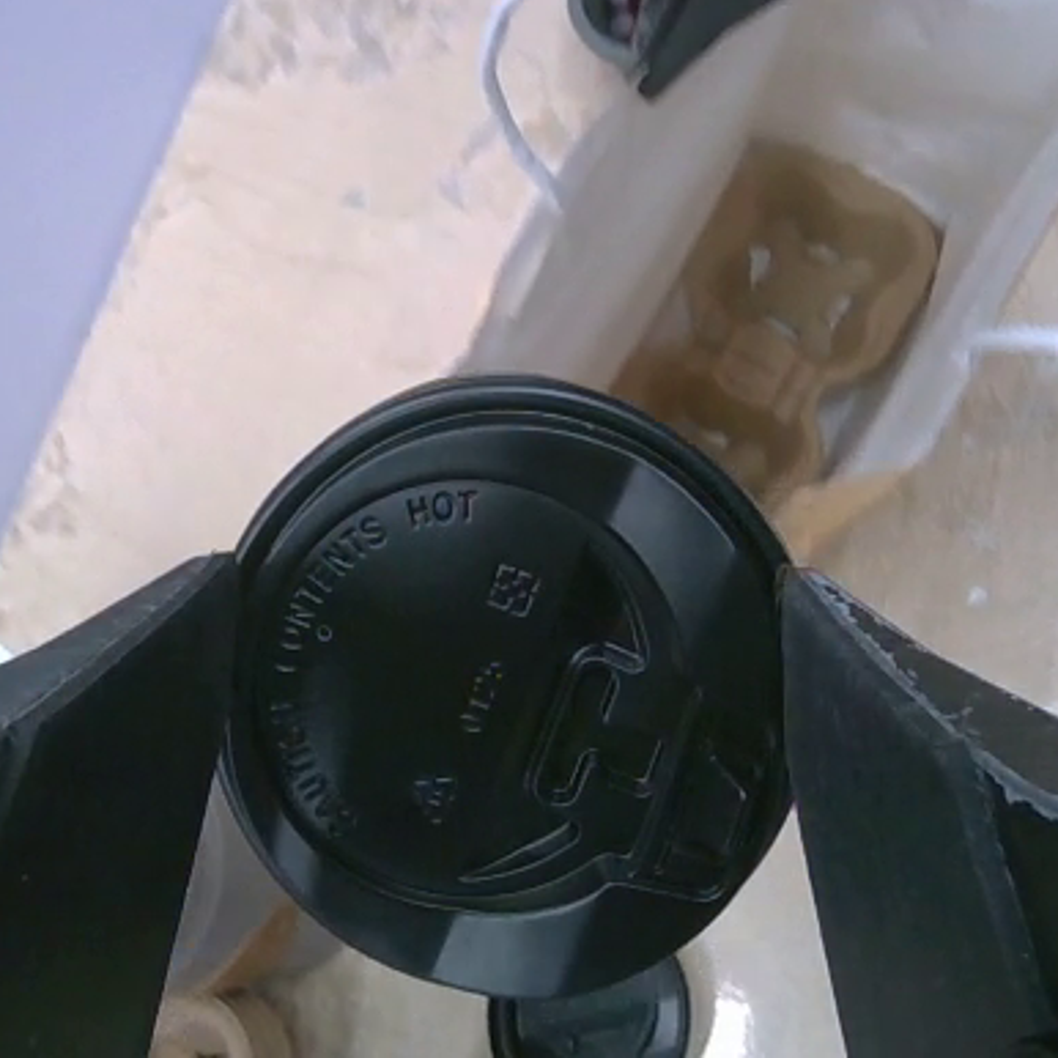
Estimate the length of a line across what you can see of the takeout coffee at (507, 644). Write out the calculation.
Actual size ≈ 8.4 cm
Opposite edges: (507, 379), (507, 996)
Size in the image = 996 - 379 = 617 px
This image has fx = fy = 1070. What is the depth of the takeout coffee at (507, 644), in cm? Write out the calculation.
Distance from the camera = focal length * actual size / size in the image = 1070 * 8.4 / 617 = 14.6 cm
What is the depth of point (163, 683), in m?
0.12
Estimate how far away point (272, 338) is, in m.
0.69
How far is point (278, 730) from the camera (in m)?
0.15
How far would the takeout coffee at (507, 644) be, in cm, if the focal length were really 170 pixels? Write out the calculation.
Distance from the camera = focal length * actual size / size in the image = 170 * 8.4 / 617 = 2.3 cm
